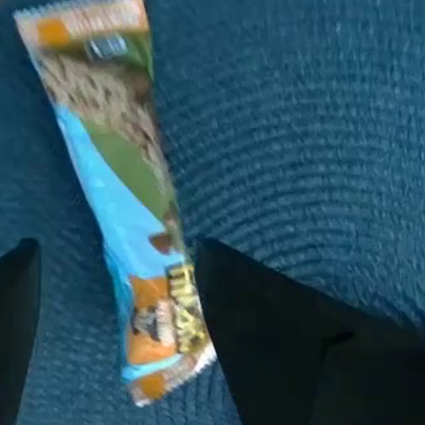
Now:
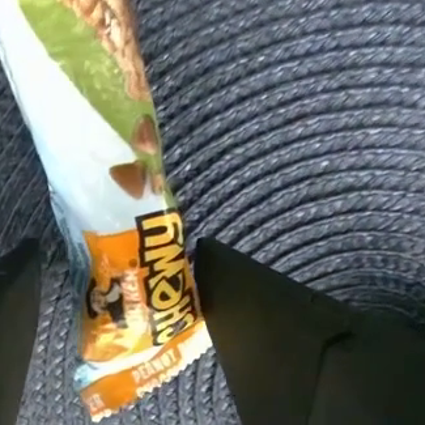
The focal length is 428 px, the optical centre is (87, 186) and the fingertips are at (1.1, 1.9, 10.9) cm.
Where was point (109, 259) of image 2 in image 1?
[146, 294]
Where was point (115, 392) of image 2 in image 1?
[151, 387]
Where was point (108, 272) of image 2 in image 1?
[146, 302]
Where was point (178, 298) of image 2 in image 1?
[193, 321]
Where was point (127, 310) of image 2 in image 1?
[159, 328]
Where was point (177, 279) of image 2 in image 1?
[192, 307]
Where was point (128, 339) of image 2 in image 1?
[160, 348]
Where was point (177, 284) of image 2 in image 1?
[192, 311]
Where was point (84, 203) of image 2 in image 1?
[130, 257]
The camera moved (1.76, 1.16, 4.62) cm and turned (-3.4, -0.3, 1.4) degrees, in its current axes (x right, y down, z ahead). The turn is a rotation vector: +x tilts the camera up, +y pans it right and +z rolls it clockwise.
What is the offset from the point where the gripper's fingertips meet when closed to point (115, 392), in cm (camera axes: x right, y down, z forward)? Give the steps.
Match in image 1: (151, 387)
Lens distortion: small
Without the rotation = (151, 387) rotated by (3.4, 0.3, -1.4) degrees = (156, 355)
Shift in x = 156 - 115 = 41 px
Pixels from centre = 156 - 87 = 69 px
Depth = (focal length * move right - pixels from centre * move ahead) / shift = (428 * 1.76 - 69 * 4.62) / 41 = (753.28 - 318.78) / 41 = 434.5 / 41 = 10.6 cm
Right of the camera = (x - centre x) * depth / focal length = (115 - 87) * 10.6 / 428 = 0.7 cm
Down from the camera = (y - centre y) * depth / focal length = (392 - 186) * 10.6 / 428 = 5.1 cm
From the fingertips = (right, down, depth) - fingertips = (0.7, 5.1, 10.6) - (1.1, 1.9, 10.9) = (-0.4, 3.2, -0.3) cm
Between the fingers? no
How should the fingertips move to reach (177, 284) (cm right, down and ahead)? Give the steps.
Match in image 1: (192, 311)
Lens distortion: too large to triangulate
Depth by eye: about 9.5 cm
Right of the camera = (x - centre x) * depth / focal length = (177 - 87) * 9.5 / 428 = 2.0 cm
Down from the camera = (y - centre y) * depth / focal length = (284 - 186) * 9.5 / 428 = 2.2 cm
From the fingertips = (right, down, depth) - fingertips = (2.0, 2.2, 9.5) - (1.1, 1.9, 10.9) = (0.9, 0.3, -1.4) cm
Between the fingers? yes
